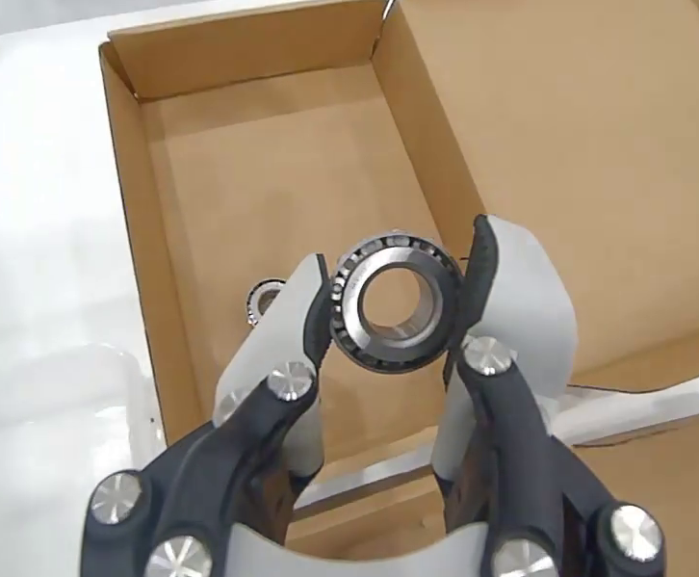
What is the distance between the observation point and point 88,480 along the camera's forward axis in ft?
0.965

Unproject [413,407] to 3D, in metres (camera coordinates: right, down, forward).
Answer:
(0.042, 0.080, 0.313)

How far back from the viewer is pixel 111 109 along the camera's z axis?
294mm

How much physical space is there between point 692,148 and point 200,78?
0.361 m

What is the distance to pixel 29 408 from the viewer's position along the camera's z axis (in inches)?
11.92

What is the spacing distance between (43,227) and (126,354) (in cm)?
11.5

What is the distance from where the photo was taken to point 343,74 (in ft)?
1.256

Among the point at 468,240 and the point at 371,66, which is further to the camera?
the point at 371,66

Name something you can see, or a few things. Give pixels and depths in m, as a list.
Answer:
- big bearing (397,354): 0.120 m

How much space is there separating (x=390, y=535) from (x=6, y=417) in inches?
9.94

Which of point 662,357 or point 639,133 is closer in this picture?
point 662,357

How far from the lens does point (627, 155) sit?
11.07 inches

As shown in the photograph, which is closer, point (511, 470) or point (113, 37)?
point (511, 470)

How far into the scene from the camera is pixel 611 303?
0.866ft

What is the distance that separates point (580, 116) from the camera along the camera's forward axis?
0.956 feet

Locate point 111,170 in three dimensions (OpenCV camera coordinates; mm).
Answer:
(-182, -90, 351)

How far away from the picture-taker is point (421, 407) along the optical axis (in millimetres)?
313

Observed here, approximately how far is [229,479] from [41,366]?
0.300 meters
